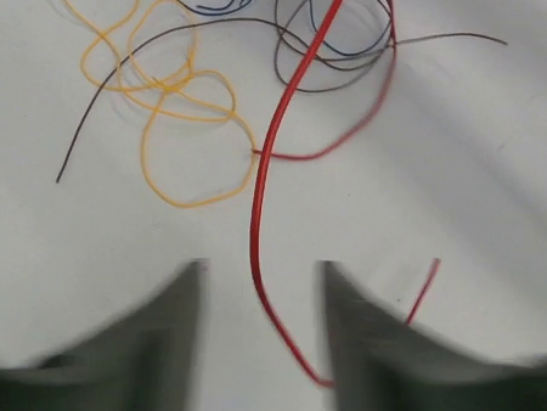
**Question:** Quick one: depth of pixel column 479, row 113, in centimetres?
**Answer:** About 41.5 cm from the camera.

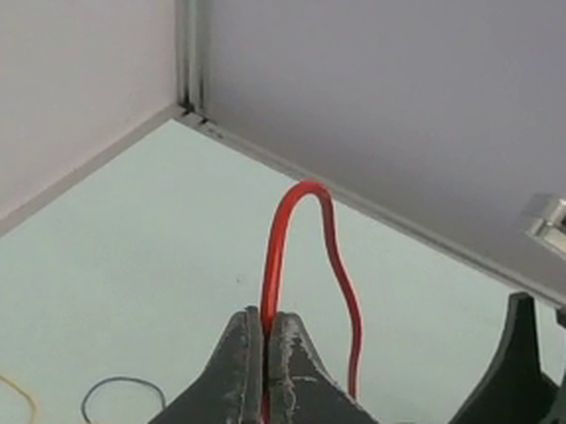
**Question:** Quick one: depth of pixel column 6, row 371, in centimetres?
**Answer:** About 69.2 cm from the camera.

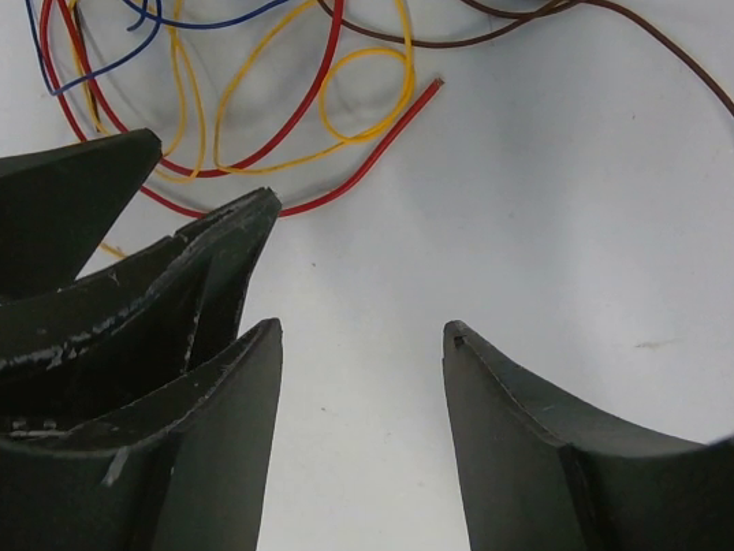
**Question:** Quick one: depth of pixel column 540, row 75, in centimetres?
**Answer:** About 17.4 cm from the camera.

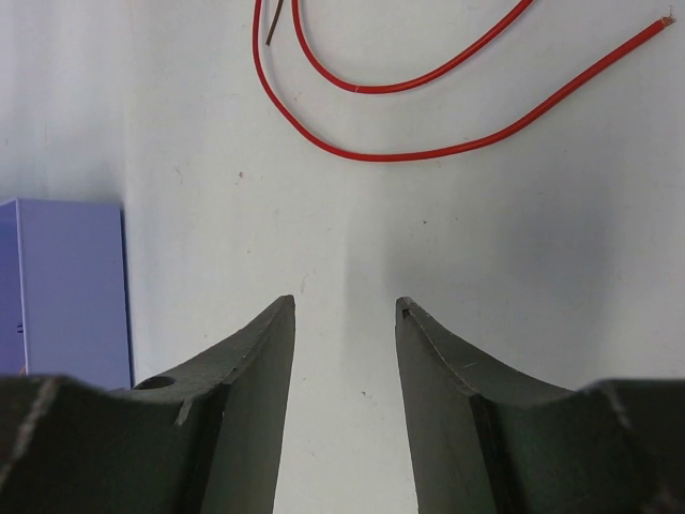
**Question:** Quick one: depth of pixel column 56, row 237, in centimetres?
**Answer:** About 30.5 cm from the camera.

